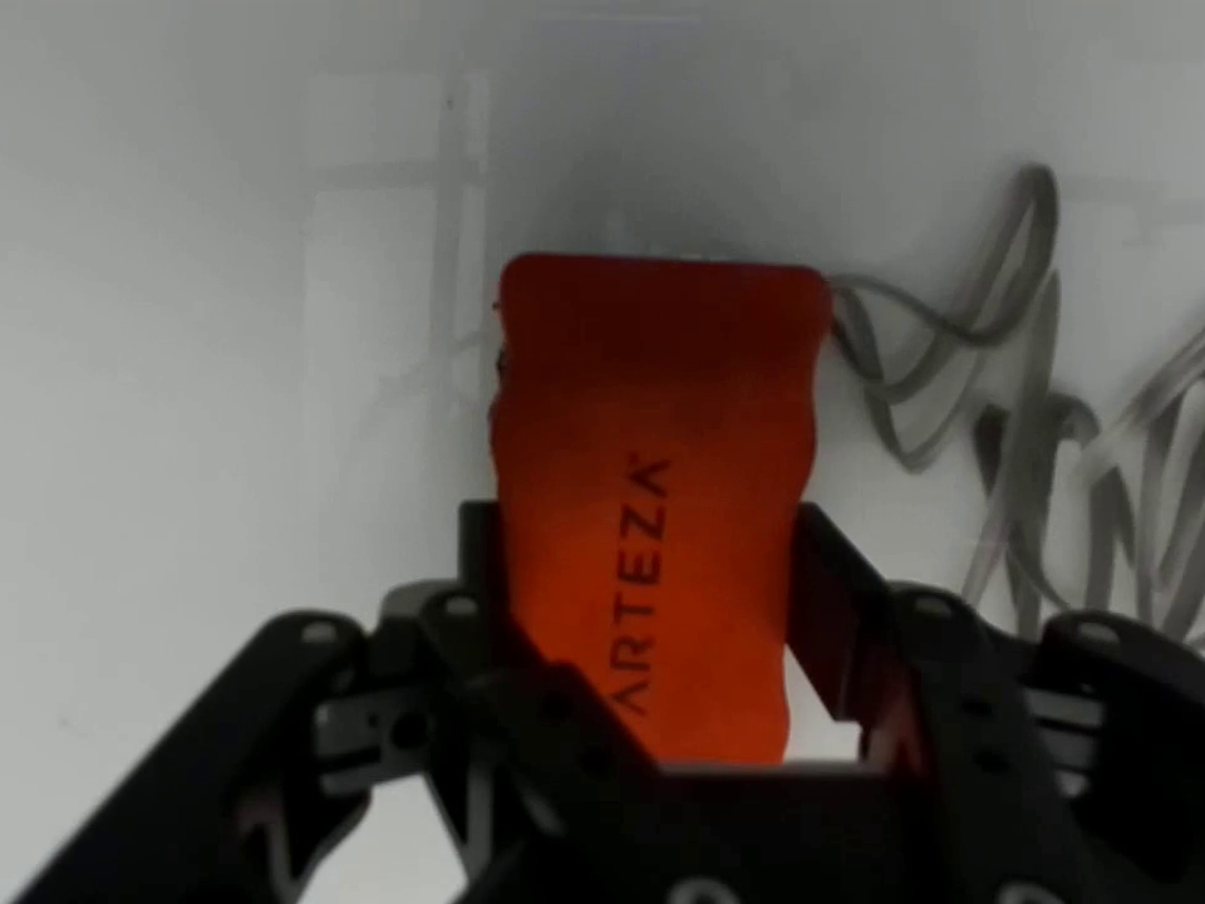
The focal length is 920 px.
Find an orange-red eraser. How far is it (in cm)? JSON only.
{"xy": [660, 378], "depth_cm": 14.7}
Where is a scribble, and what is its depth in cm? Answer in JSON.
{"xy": [1028, 482], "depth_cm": 17.1}
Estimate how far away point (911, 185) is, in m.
0.166
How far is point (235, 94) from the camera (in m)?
0.183
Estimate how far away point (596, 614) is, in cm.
15.3
